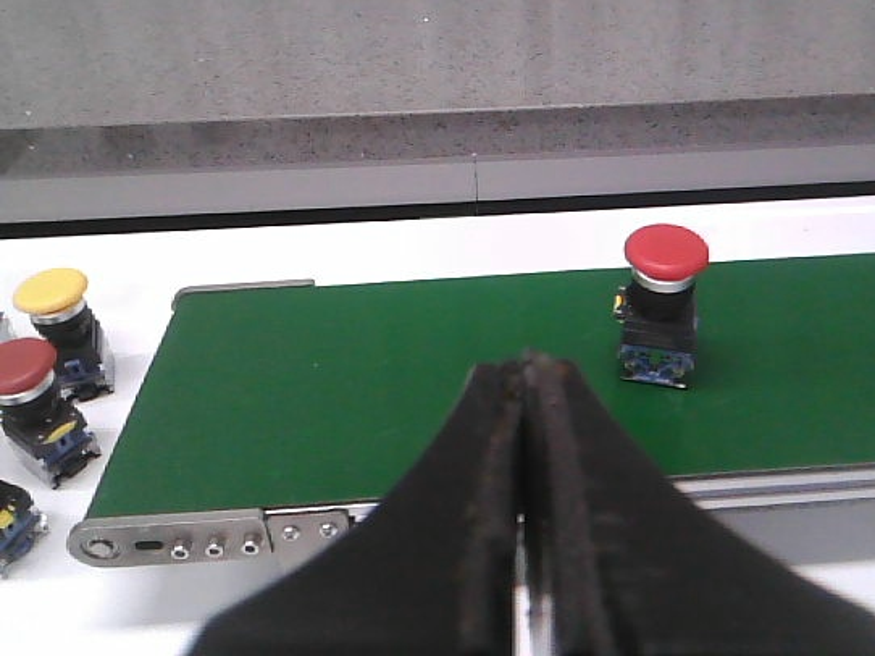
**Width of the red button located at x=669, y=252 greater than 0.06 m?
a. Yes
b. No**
b

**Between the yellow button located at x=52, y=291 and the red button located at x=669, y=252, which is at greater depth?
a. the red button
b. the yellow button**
b

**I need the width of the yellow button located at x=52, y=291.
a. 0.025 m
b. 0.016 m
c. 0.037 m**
c

